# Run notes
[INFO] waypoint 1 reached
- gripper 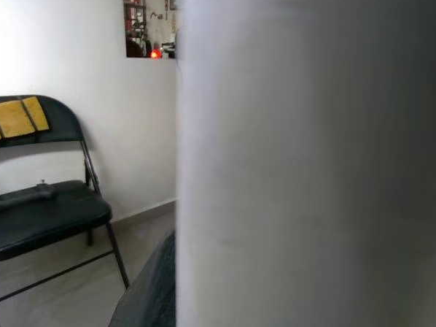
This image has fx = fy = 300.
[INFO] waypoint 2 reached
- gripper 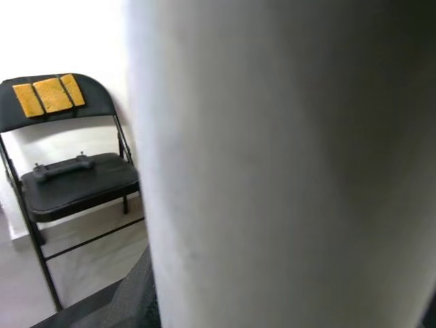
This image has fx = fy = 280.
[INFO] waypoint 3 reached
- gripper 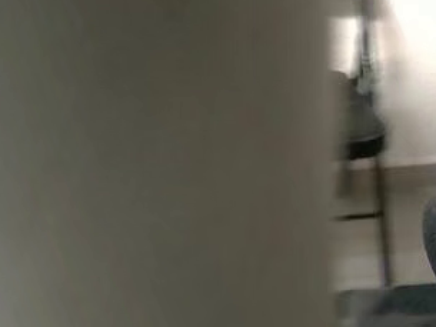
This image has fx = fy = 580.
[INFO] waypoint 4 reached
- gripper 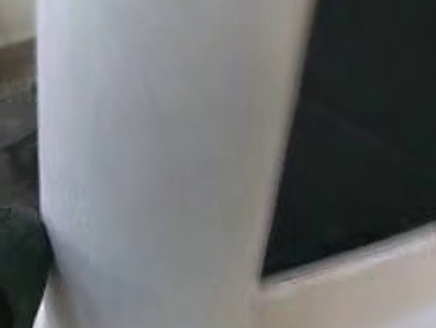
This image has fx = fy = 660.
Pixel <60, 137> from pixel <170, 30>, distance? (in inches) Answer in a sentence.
In the real scene, pixel <60, 137> and pixel <170, 30> are separated by 0.9 inches, point to point.
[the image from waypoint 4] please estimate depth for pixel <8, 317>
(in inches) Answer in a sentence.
Pixel <8, 317> lies at roughly 3.3 inches from the camera.
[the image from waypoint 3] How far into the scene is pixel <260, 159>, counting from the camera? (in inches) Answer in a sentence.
Pixel <260, 159> lies at roughly 1.9 inches from the camera.
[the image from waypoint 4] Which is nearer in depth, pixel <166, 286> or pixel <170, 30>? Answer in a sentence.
Between pixel <166, 286> and pixel <170, 30>, the one more in the foreground is pixel <170, 30>.
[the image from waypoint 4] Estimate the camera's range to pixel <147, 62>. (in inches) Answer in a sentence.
From the lens, pixel <147, 62> is about 2.9 inches away.
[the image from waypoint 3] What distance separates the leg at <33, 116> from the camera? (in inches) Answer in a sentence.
Judging by eye, the leg at <33, 116> is 2.0 inches from the camera.
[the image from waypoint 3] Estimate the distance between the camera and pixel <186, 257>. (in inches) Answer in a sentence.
From the lens, pixel <186, 257> is about 2.1 inches away.
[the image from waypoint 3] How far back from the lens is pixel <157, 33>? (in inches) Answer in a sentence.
The camera sees pixel <157, 33> at a depth of 1.7 inches.
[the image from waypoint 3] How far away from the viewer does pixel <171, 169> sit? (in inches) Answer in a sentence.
Along the camera's viewing axis, pixel <171, 169> is 2.0 inches out.
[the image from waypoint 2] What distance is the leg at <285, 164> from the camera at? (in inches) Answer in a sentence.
The z-distance from the camera to the leg at <285, 164> is 1.5 inches.
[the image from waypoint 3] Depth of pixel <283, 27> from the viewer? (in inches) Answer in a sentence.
Pixel <283, 27> lies at roughly 1.7 inches from the camera.
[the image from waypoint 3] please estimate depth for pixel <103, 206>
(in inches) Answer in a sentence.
The z-distance from the camera to pixel <103, 206> is 2.0 inches.
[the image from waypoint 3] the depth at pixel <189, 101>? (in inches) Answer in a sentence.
The depth at pixel <189, 101> is 1.8 inches.
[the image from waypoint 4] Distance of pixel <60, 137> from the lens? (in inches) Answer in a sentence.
The distance between the lens and pixel <60, 137> is 3.3 inches.
